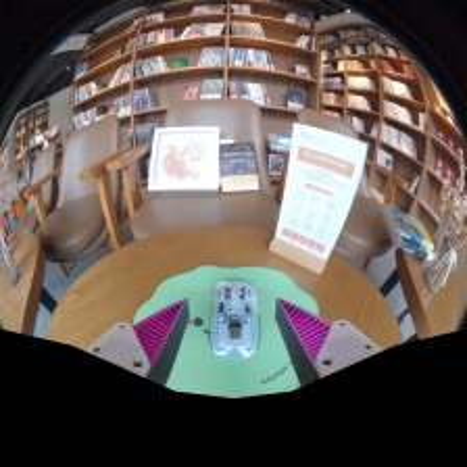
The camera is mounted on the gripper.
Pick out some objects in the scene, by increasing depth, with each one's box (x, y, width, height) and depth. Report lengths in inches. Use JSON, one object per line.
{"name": "green mat", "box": [133, 265, 186, 131], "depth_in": 6.3}
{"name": "white menu sign", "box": [269, 123, 98, 150], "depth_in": 8.1}
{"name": "brown leather chair", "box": [296, 108, 111, 151], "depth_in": 21.4}
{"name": "white framed picture", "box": [148, 127, 71, 65], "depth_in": 27.5}
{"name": "dark book", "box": [219, 142, 40, 50], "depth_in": 28.4}
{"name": "brown leather chair", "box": [106, 100, 173, 140], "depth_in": 28.5}
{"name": "dark book", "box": [288, 90, 16, 18], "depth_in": 53.6}

